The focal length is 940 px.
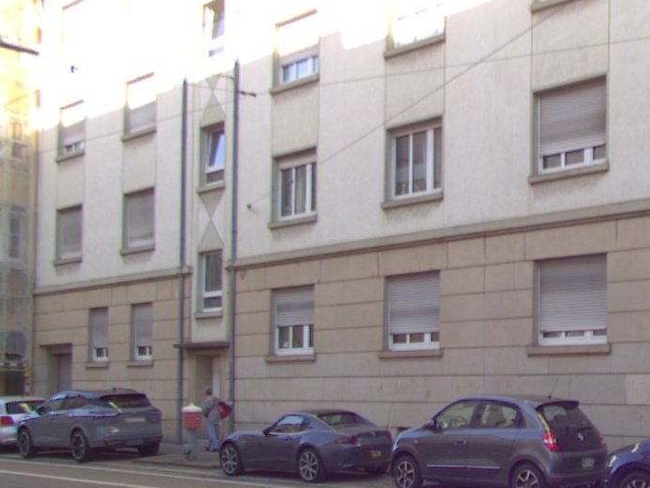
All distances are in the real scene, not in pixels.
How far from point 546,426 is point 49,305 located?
76.2ft

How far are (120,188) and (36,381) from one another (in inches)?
298

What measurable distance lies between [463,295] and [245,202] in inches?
318

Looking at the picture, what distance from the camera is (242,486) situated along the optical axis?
1675cm

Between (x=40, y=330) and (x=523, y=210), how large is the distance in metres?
20.3

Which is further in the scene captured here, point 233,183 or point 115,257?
point 115,257

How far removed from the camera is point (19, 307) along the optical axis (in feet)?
112

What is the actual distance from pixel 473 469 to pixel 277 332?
11197mm

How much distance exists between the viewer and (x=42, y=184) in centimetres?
3427

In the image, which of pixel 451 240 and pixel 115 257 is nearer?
pixel 451 240

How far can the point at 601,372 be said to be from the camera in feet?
53.6

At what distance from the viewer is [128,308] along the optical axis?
96.4 feet

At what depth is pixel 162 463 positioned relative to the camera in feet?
69.9

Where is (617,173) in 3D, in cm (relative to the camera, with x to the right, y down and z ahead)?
(523, -129, 1661)

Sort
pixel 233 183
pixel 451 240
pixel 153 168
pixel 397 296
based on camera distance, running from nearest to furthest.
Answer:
pixel 451 240 → pixel 397 296 → pixel 233 183 → pixel 153 168

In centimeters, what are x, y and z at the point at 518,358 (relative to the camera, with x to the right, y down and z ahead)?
(370, 212, 1790)

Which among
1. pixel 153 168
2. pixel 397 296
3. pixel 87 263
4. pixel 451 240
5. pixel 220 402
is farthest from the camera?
pixel 87 263

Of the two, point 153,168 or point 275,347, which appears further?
point 153,168

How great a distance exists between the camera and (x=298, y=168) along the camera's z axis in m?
24.4

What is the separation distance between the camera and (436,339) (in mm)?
20510

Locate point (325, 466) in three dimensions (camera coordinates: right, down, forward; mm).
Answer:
(-3, 3697, 16260)

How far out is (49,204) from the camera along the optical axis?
111 feet

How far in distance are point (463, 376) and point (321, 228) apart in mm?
5713
